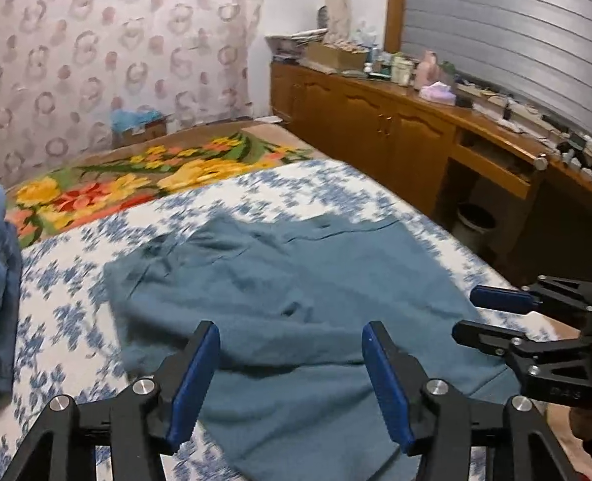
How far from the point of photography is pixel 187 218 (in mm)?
356

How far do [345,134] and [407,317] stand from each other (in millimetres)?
1616

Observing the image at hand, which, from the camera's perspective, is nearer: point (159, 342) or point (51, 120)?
point (159, 342)

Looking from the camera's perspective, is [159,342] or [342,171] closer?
[159,342]

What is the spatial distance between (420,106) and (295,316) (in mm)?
1324

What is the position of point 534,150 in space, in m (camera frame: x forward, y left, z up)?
(0.940, -0.991, 0.388)

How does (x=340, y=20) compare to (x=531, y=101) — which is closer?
(x=531, y=101)

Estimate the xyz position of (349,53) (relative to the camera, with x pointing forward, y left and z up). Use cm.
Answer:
(157.4, -32.4, 112.7)

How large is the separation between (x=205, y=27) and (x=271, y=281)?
2.066m

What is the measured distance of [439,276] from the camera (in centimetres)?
29.4

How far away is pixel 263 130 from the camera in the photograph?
1.434 metres

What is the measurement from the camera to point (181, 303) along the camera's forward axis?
0.823 ft

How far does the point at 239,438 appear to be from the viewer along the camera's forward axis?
16.7 centimetres

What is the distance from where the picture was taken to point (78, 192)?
3.059 ft

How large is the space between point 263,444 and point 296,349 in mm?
78

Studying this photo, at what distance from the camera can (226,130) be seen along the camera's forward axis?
1398 mm

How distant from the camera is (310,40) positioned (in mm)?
1754

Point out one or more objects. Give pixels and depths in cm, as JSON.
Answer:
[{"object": "wooden cabinets", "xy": [377, 131], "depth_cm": 149.3}, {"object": "blue pants", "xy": [298, 298], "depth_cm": 25.4}, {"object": "bed", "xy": [66, 332], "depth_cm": 21.3}]
